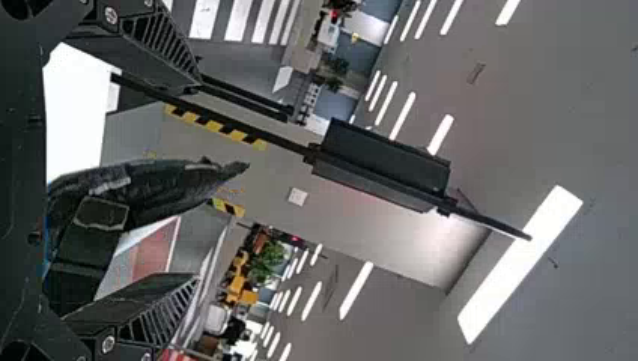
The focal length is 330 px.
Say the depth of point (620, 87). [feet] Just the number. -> 6.2
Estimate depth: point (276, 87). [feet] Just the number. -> 20.9
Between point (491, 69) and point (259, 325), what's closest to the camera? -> point (491, 69)
